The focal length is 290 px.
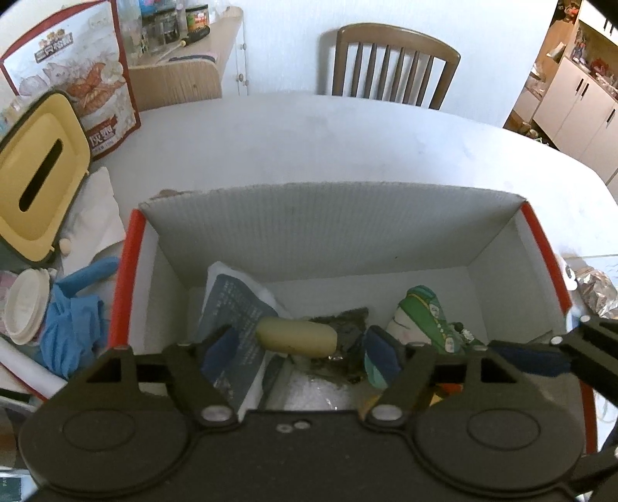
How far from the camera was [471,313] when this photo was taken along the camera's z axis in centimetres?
23.2

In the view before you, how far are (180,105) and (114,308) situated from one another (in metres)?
0.39

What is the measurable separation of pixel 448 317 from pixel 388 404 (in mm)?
199

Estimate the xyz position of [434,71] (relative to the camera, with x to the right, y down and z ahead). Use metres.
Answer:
(0.468, -0.689, 0.786)

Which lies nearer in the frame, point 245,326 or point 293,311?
point 245,326

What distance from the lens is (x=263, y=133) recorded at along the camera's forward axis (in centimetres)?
34.0

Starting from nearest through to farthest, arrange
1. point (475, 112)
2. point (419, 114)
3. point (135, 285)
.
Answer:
point (135, 285), point (419, 114), point (475, 112)

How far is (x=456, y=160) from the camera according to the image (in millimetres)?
345

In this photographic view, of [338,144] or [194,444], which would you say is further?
[338,144]

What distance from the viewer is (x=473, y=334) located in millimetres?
223

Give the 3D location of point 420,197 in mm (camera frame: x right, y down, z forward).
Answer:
(73, -42, 167)

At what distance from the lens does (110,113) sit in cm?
27.8

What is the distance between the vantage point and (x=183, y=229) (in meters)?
0.16

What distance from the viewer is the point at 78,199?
0.26 m

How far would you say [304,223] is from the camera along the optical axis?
17.8 cm

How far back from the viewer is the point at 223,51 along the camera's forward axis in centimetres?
45.0

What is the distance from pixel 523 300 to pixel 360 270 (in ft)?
0.46

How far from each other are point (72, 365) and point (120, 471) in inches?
8.14

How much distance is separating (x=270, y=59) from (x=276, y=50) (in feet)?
0.14

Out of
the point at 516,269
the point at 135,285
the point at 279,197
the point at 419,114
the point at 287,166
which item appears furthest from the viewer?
the point at 419,114

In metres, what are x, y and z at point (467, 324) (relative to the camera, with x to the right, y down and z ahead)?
(0.148, 0.055, 0.227)

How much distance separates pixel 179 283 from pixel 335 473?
19.1 cm

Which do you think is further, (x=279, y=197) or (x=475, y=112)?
(x=475, y=112)
